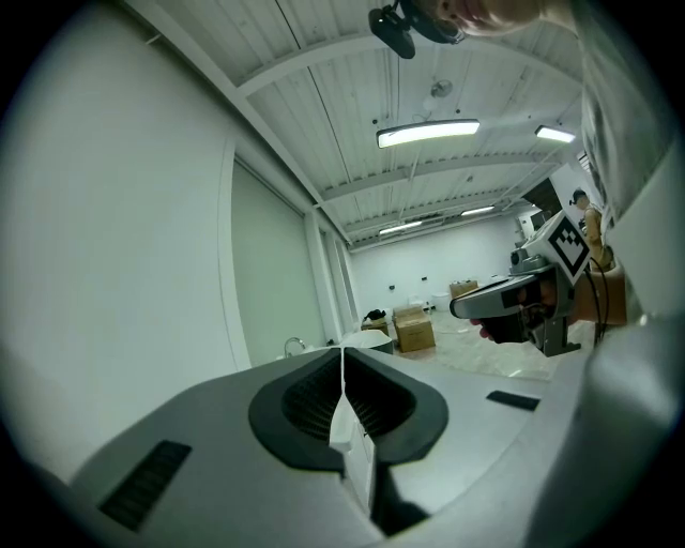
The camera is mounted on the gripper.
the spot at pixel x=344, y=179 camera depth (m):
2.31
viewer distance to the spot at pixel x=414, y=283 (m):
4.84
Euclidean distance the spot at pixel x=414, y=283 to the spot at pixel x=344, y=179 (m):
3.82
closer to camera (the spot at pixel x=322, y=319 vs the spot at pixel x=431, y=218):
spot at pixel x=322, y=319
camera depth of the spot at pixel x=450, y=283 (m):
4.73
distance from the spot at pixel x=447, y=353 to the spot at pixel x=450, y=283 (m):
3.44
